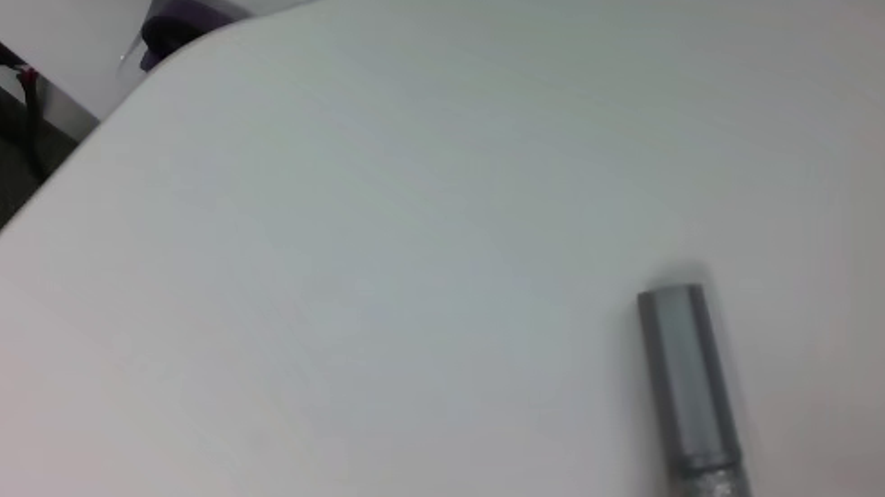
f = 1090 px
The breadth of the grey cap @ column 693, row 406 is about 1.3 cm.
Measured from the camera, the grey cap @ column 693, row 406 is 20.0 cm away.
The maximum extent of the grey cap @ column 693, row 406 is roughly 3.4 cm.
